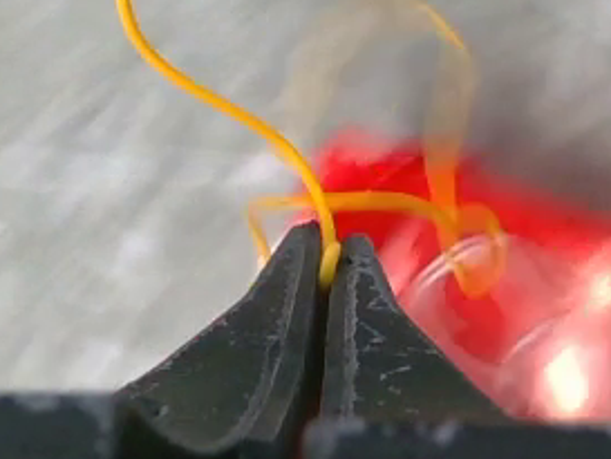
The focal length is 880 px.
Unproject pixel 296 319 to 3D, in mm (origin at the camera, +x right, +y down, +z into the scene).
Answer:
(-1, 10, 103)

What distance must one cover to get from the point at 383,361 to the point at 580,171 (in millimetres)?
285

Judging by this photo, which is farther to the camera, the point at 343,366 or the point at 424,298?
the point at 424,298

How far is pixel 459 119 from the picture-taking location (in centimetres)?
37.4

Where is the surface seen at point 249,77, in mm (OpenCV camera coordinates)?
(-27, -74, 421)

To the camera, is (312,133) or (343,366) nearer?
(343,366)

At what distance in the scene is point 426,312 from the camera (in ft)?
1.242

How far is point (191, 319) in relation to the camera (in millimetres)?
448

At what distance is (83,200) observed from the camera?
0.473 m

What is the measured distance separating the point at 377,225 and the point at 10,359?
9.68 inches

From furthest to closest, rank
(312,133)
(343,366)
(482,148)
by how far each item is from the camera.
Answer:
(312,133) → (482,148) → (343,366)

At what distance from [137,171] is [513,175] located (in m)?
0.195

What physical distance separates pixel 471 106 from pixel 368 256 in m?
0.257

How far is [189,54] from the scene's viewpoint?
1.427 feet

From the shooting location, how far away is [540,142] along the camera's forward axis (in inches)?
14.13

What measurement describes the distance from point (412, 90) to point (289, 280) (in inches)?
10.99

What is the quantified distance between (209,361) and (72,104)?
1.327 ft

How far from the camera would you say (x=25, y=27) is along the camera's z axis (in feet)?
1.583

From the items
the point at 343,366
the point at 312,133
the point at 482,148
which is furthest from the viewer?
the point at 312,133

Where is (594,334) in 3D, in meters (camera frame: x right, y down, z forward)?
(0.115, 0.042, 0.347)

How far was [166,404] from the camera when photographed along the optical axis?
0.260 feet

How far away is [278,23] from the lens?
41.1 cm
